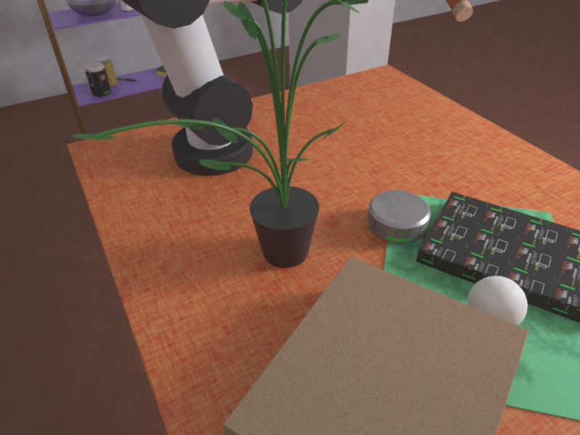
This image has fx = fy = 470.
Prompt: Please determine whether the ball at (499, 299) is closer to the camera than the spot at (448, 242). Return a boolean.
Response: True

Prompt: Would you say the can at (398, 216) lies more than 0.5m from where the camera is? Return a boolean.
Response: True

Prompt: From the camera, how far is the spot at (558, 119)? (Unit: metres) Digits only.
Response: 2.304

Prompt: Of the two, the spot at (327, 414) and the spot at (469, 274), which is closest to the camera?
Response: spot at (327, 414)

